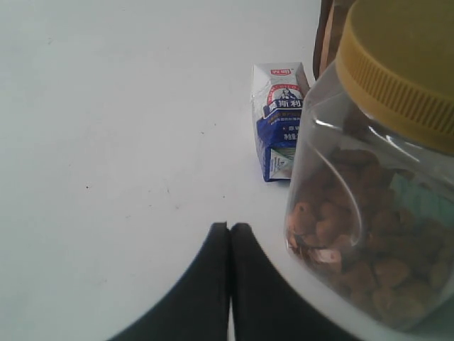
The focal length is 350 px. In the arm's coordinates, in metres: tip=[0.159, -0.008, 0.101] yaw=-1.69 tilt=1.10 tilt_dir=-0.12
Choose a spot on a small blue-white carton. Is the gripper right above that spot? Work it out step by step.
Small blue-white carton: pixel (279, 121)
Spot straight below the gripper: (229, 339)
Error right in the image: about 0.036 m
Error up in the image: about 0.131 m
Image right, in the arm's axes = (cos(yaw), sin(yaw)) = (cos(-1.69), sin(-1.69)) = (-0.119, -0.993)
Image up, in the arm's axes = (-sin(yaw), cos(yaw)) = (0.993, -0.119)
Move = error right * image right + error up * image up = 0.036 * (-0.119, -0.993) + 0.131 * (0.993, -0.119) = (0.126, -0.051) m
New position = tip + move = (0.159, -0.008) + (0.126, -0.051) = (0.285, -0.059) m
Length of the move = sqrt(0.126^2 + (-0.051)^2) = 0.136 m
Lined up (within 0.02 m)? 0.136 >= 0.02, so no
